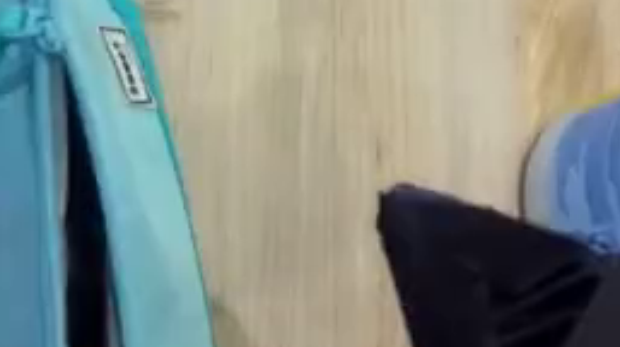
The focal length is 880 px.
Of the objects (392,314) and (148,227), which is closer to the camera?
(148,227)

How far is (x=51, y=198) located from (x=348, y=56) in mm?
192

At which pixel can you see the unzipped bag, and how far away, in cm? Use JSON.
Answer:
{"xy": [80, 210], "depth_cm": 27.8}

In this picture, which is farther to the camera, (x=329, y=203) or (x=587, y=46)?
(x=587, y=46)

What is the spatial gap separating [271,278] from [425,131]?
0.353 ft

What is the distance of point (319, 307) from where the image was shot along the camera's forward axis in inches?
15.38

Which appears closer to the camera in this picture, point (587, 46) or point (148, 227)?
point (148, 227)

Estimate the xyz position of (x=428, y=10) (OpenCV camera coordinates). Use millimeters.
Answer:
(57, -81, 447)

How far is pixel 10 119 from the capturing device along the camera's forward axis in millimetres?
291

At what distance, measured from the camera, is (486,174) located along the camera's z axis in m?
0.441

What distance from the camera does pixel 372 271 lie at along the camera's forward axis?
1.328 feet

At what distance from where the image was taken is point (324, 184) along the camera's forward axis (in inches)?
15.89

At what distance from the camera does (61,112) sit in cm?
26.8

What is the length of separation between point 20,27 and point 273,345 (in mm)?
183

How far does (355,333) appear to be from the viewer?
395mm

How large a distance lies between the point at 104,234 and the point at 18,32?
68 millimetres

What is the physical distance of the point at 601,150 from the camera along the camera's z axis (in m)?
0.401

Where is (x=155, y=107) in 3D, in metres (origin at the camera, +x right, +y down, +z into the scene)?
(-0.061, -0.026, 0.340)
